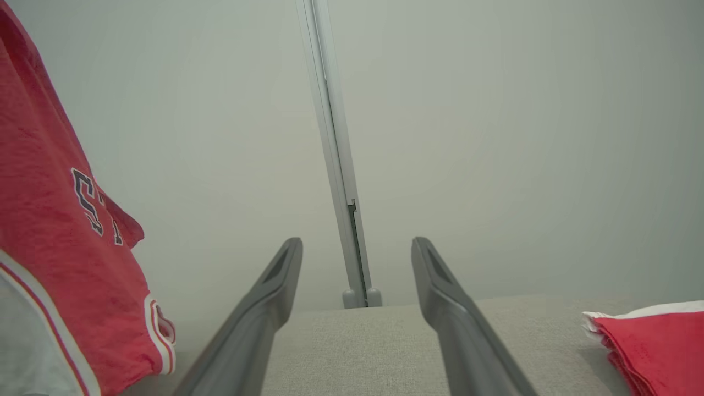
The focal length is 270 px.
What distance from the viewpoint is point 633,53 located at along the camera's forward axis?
532 mm

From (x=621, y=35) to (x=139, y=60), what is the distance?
1122mm

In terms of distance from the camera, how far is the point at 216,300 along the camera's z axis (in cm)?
84.0

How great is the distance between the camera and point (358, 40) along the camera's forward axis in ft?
1.993

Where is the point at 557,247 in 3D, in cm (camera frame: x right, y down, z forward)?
(50.3, 6.3, 65.7)

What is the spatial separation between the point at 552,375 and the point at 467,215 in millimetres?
451

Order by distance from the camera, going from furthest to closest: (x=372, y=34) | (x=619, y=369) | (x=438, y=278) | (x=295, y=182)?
(x=295, y=182)
(x=372, y=34)
(x=619, y=369)
(x=438, y=278)

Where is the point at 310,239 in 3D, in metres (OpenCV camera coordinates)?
(-0.118, 0.050, 0.746)

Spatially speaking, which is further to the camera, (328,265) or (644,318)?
(328,265)

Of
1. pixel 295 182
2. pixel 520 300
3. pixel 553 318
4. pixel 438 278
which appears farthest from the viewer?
pixel 295 182

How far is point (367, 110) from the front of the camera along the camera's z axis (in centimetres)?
64.4

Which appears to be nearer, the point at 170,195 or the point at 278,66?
the point at 278,66

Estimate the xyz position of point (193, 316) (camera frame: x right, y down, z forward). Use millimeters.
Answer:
(-516, 307, 864)

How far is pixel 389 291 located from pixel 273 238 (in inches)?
14.12

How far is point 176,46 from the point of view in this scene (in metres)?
0.658

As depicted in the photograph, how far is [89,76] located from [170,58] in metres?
0.255

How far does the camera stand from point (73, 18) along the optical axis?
66.2cm

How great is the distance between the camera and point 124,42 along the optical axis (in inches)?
26.25

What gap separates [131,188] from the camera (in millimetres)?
773

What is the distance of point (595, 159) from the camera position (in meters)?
0.594

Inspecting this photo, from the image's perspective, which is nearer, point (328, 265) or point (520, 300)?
point (520, 300)

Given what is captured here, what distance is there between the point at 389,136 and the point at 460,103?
173 mm

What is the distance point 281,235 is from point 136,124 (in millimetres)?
497
